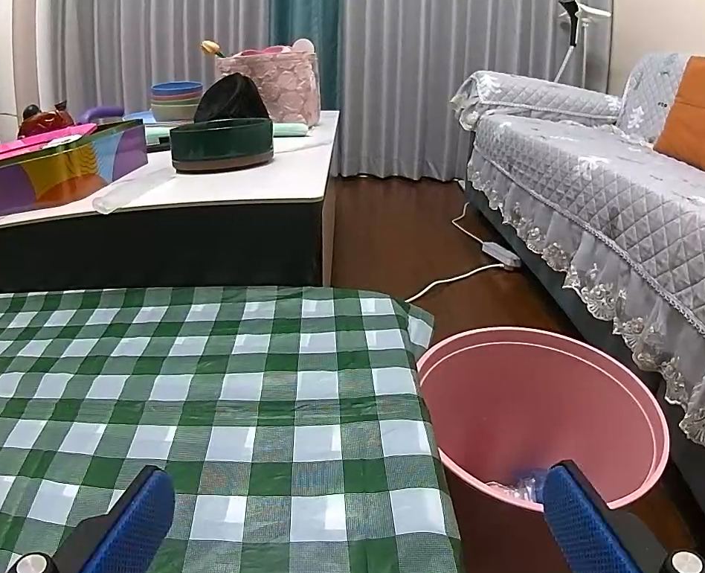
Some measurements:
3D dist the spot at pixel x=616, y=105 to the pink bin at x=543, y=408 ... 5.7 ft
sensor-to-pink bin at x=543, y=408 distance ... 1.6 ft
the spot at pixel x=245, y=267 distance from lens ... 1.5 ft
the spot at pixel x=420, y=161 z distance from camera ... 7.5 ft
